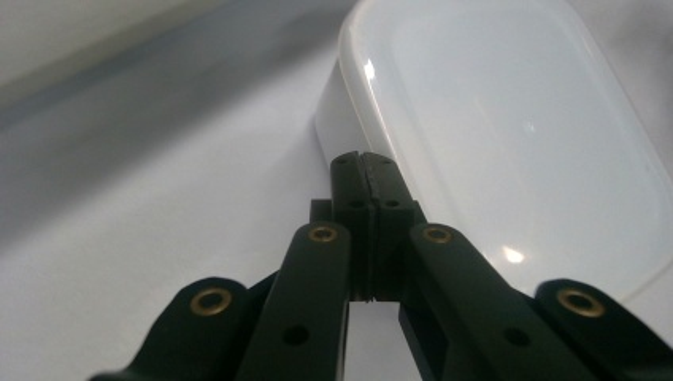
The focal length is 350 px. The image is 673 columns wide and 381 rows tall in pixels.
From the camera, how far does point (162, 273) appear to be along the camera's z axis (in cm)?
12.9

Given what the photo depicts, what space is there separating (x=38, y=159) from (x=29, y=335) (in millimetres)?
62

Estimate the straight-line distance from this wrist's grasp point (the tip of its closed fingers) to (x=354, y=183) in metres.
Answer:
0.012

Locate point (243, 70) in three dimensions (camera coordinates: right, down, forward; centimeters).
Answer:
(-4.4, -5.6, 16.1)

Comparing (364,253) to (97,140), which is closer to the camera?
(364,253)

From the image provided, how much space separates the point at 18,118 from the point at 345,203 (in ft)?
0.435

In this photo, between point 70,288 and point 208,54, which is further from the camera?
point 208,54

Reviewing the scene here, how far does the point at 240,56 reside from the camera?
0.533 feet

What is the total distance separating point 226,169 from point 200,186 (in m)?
0.013

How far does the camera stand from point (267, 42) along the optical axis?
0.169 metres

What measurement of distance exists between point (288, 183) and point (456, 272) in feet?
0.328

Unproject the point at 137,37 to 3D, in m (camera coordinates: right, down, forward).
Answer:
(-0.083, -0.064, 0.142)

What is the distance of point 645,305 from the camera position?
0.195 metres

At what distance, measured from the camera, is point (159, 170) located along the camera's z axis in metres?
0.138

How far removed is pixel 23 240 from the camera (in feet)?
0.391

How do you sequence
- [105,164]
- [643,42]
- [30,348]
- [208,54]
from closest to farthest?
1. [30,348]
2. [105,164]
3. [208,54]
4. [643,42]

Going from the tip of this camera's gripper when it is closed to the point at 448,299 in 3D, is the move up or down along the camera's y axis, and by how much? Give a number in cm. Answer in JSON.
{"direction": "down", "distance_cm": 2.3}

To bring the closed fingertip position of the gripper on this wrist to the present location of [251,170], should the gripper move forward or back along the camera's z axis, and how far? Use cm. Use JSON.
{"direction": "forward", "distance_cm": 4.2}

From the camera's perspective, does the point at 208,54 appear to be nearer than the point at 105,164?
No

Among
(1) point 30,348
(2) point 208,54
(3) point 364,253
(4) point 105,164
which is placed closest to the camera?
(3) point 364,253

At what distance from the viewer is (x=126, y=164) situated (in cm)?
13.5

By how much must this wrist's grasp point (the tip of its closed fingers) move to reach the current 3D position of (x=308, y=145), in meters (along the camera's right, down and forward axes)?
(-0.018, -0.017, 0.053)

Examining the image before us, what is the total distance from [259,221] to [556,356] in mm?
116

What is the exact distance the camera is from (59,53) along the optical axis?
0.125 metres

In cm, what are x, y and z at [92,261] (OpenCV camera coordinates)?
(-8.8, 2.5, 12.3)

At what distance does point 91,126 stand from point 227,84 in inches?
2.24

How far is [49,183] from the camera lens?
0.126 metres
